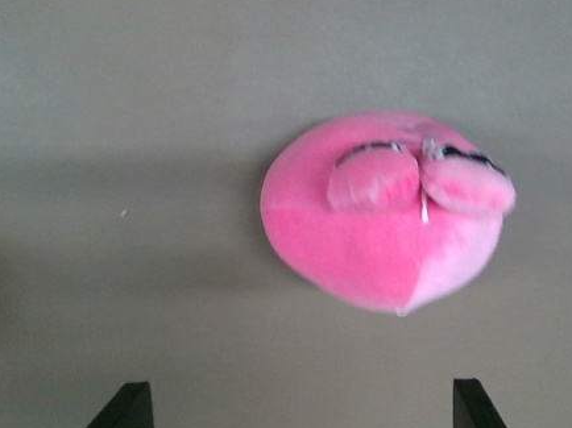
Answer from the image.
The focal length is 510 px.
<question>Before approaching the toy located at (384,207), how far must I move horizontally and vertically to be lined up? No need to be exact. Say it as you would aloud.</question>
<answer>Right: four centimetres and up: four centimetres</answer>
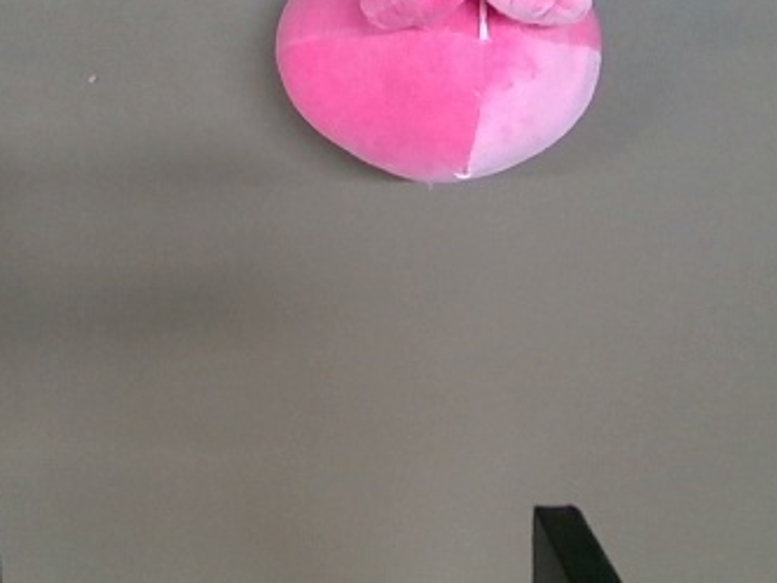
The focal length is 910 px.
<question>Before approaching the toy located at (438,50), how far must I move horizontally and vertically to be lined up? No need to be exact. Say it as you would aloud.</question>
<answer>Right: seven centimetres and up: ten centimetres</answer>
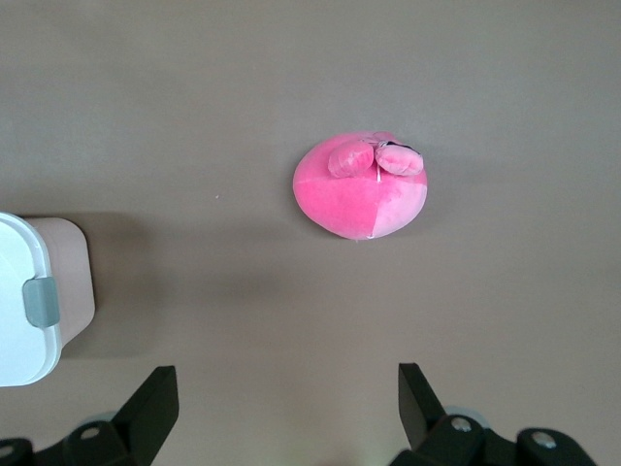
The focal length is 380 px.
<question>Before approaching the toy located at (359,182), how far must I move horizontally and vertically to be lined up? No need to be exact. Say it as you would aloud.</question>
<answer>Right: seven centimetres and up: nine centimetres</answer>
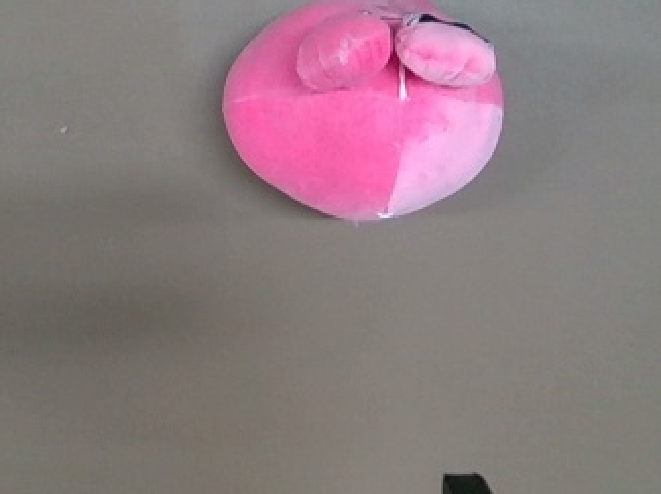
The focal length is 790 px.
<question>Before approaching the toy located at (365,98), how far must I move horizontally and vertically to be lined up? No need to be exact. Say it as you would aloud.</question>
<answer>Right: seven centimetres and up: nine centimetres</answer>
